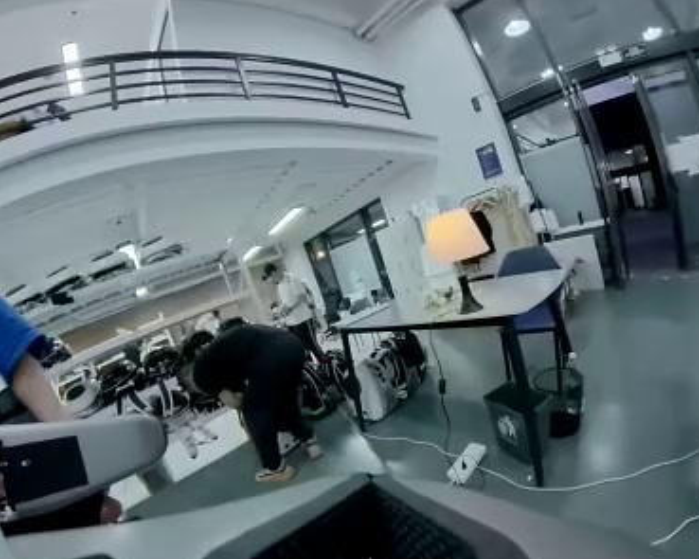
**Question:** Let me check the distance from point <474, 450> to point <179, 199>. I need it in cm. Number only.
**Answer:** 389.8

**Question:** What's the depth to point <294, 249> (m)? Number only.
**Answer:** 6.135

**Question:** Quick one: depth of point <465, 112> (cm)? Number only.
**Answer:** 366.7

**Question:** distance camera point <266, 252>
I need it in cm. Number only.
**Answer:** 599.6

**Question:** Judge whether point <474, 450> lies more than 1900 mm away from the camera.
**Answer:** no

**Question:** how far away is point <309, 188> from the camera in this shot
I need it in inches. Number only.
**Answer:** 188.7

